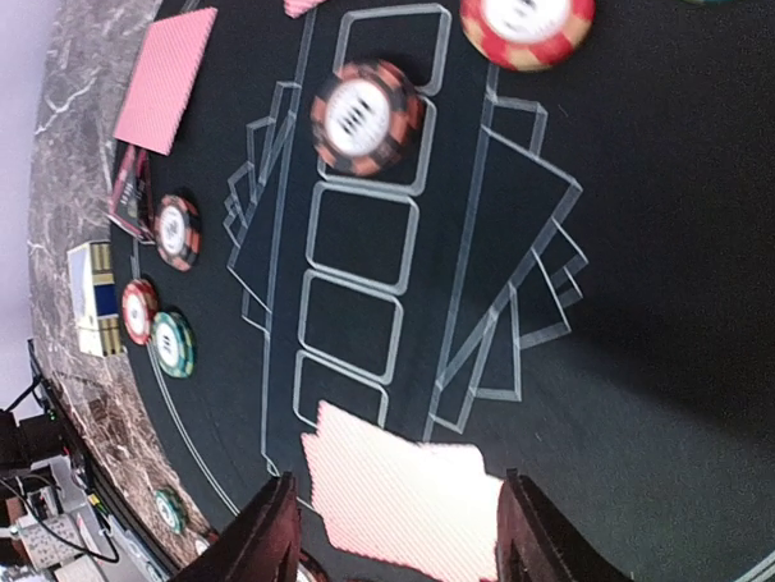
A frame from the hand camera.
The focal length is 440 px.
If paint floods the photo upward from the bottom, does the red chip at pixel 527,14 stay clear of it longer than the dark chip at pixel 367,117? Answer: yes
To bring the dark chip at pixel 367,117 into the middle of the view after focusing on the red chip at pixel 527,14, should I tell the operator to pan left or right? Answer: left
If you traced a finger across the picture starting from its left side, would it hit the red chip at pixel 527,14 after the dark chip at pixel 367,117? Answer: yes
